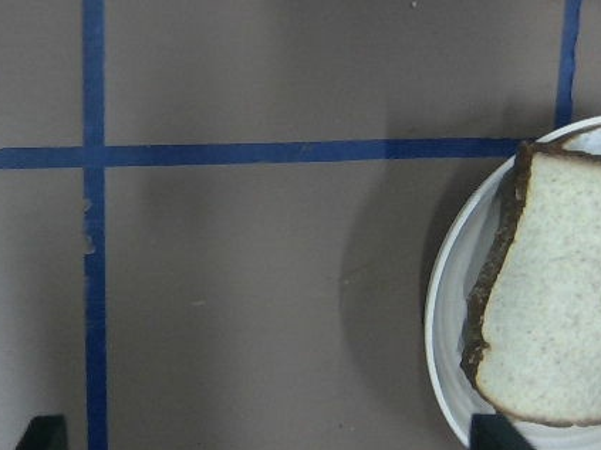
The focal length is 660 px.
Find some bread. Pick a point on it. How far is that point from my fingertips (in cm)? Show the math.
Where the fingertips would meet: pixel (262, 431), depth ≈ 16.0 cm
Bread: pixel (563, 349), depth ≈ 32.1 cm
Ahead = object depth - fingertip depth = 32.1 - 16.0 = 16.1 cm
Right of the fingertips ≈ 15.9 cm
Down from the fingertips ≈ 1.9 cm
Total distance = √(ahead² + right² + down²) = √(16.1² + 15.9² + 1.9²) = 22.7 cm
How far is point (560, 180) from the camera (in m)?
0.303
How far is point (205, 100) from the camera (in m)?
0.299
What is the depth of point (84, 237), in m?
0.299
